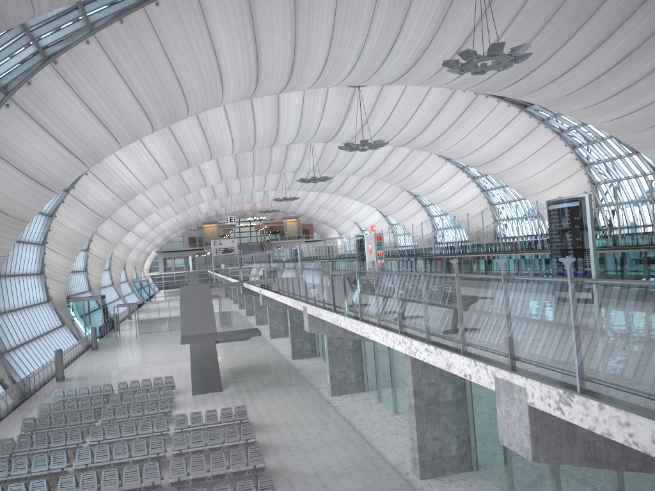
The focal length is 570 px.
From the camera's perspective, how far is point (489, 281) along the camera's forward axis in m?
5.55

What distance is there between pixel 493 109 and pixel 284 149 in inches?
971

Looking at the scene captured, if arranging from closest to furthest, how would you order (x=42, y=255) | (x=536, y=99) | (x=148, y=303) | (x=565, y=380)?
(x=565, y=380) < (x=536, y=99) < (x=42, y=255) < (x=148, y=303)

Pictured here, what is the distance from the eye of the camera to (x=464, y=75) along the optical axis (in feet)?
117

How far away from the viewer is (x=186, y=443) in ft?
58.9

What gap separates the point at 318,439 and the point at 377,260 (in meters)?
6.39

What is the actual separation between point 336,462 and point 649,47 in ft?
97.7

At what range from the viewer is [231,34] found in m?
26.9

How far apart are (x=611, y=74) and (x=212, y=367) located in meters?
29.1

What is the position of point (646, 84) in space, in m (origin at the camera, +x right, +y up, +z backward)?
(19.55, 9.86, -34.78)

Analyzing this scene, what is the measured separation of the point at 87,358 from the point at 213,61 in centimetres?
2474

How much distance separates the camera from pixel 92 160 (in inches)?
1197

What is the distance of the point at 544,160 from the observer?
53.1 metres

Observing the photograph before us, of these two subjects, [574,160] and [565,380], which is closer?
[565,380]

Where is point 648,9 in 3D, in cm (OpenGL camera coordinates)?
(1716, 1261, -3034)

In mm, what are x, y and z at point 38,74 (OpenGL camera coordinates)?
(-12167, 7193, -23845)

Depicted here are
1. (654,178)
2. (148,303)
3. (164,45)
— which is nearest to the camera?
(164,45)

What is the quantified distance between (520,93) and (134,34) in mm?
25634

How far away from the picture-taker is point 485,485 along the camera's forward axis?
14702 mm

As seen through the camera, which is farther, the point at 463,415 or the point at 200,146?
the point at 200,146

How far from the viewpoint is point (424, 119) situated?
164 feet

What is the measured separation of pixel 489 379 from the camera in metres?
5.74

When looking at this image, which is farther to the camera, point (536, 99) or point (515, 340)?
point (536, 99)
